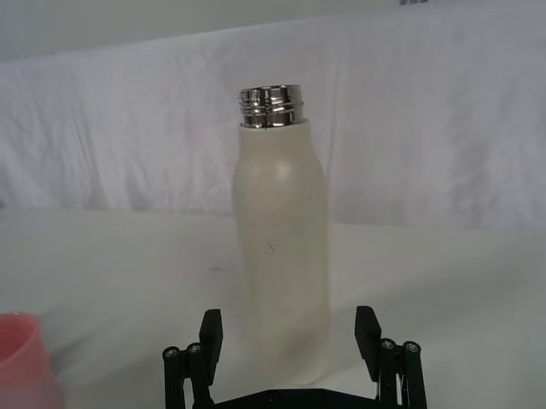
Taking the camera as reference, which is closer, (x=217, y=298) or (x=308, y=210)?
(x=308, y=210)

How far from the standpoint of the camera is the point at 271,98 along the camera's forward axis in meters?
0.201

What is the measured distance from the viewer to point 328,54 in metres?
0.508

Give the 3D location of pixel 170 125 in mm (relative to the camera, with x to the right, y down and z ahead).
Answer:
(-200, -159, 630)

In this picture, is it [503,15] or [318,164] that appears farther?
[503,15]

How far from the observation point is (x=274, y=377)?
27.3 centimetres

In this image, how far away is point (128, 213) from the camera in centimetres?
66.5

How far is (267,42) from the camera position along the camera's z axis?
0.527 metres

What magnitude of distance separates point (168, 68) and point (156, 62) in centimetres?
2.5

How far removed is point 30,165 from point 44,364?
711 mm

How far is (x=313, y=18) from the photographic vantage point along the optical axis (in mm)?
498

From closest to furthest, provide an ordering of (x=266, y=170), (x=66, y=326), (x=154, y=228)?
(x=266, y=170), (x=66, y=326), (x=154, y=228)

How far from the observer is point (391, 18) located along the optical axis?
46.9 centimetres

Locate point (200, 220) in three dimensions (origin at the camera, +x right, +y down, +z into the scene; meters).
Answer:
(-0.136, 0.019, 0.604)

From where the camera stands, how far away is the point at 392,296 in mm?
364

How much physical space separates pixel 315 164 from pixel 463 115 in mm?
382

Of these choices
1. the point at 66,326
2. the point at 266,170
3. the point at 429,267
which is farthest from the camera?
the point at 429,267

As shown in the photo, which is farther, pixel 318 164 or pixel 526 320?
pixel 526 320

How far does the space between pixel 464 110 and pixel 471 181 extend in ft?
0.365

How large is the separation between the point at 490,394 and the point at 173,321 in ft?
0.950

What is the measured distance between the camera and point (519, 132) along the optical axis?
1.557 feet

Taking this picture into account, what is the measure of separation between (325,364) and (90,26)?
749 millimetres

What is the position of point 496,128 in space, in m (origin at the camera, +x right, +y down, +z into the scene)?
(0.317, -0.118, 0.481)
